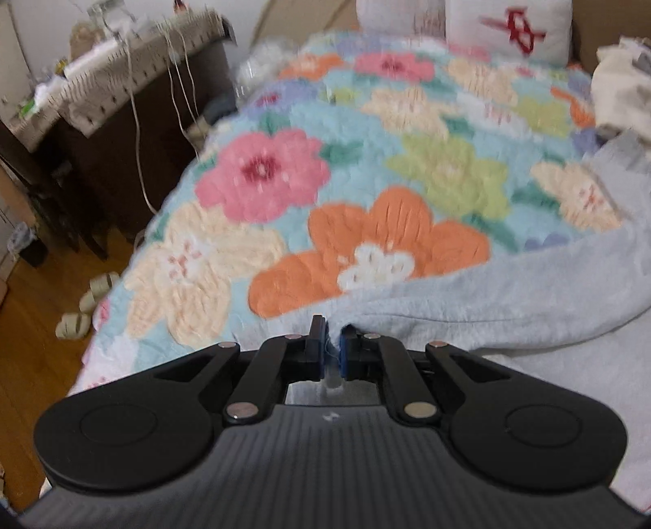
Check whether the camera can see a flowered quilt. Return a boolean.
True
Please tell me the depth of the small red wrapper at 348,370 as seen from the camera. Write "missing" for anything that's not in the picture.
missing
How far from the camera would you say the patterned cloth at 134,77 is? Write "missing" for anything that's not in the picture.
Approx. 60.3 cm
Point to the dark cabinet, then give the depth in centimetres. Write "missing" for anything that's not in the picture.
121,162, 68.1 cm
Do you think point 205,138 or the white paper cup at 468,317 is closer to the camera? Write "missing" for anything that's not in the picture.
missing
